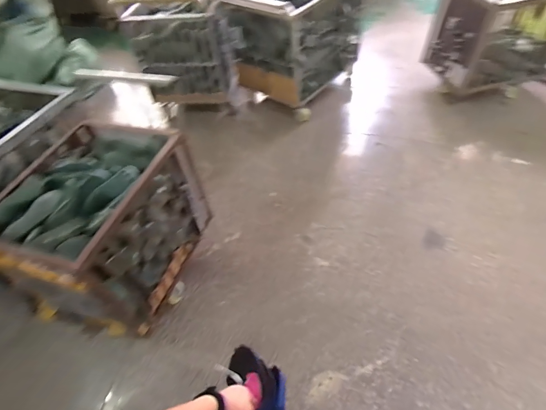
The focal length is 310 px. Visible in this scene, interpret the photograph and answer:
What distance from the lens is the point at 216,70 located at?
2.140m

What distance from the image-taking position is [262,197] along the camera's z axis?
190.2cm

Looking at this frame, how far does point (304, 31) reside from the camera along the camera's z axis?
181.0 cm

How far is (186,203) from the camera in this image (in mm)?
1390

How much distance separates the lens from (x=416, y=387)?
121.7 cm

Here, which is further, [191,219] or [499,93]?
[499,93]

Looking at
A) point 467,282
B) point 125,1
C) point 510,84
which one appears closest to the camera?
point 467,282

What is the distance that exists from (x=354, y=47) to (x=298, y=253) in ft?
5.756

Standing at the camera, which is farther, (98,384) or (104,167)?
(98,384)

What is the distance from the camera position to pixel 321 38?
203.1 centimetres

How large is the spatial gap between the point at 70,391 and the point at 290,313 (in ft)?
3.972

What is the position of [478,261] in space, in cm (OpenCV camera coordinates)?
(98.2, 26.9, 151.4)

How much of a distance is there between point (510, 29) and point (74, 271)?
2.797 metres

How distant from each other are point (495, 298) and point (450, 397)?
1.642 feet

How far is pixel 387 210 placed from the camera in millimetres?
1781

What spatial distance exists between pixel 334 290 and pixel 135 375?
96.2cm

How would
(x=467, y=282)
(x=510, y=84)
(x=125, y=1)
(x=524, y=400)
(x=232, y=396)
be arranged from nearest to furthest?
(x=232, y=396) < (x=524, y=400) < (x=467, y=282) < (x=125, y=1) < (x=510, y=84)

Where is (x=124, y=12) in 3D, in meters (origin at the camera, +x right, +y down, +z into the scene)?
(-0.856, -1.104, 1.802)

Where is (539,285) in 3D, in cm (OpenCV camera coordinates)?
(131.3, 39.6, 156.7)

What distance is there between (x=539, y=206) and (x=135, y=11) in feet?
8.329

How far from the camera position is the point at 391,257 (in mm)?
1578

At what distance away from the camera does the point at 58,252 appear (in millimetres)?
1060

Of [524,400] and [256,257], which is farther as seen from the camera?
[256,257]
